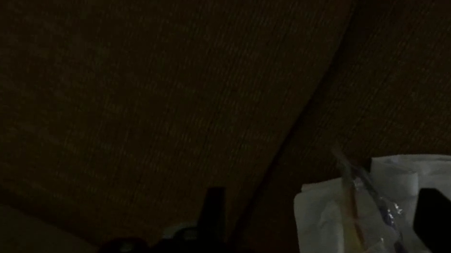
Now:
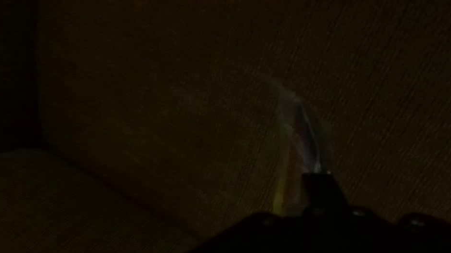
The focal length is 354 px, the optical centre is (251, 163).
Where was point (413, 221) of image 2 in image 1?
on the gripper
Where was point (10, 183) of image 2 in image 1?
out of view
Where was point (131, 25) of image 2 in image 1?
out of view
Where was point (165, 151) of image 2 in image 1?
out of view
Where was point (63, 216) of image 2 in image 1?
out of view
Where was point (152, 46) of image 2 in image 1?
out of view
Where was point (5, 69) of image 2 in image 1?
out of view
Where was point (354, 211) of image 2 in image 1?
on the gripper
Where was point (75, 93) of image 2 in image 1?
out of view
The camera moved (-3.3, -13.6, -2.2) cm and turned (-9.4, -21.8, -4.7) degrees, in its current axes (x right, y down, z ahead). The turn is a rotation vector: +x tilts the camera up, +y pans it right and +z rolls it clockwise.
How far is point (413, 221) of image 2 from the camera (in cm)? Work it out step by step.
In image 1: it moves with the camera, so can't triangulate
Depth by eye ≈ 12.3 cm
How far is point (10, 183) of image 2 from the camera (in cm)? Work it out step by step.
In image 1: out of view, so can't triangulate
Depth by eye ≈ 43.0 cm
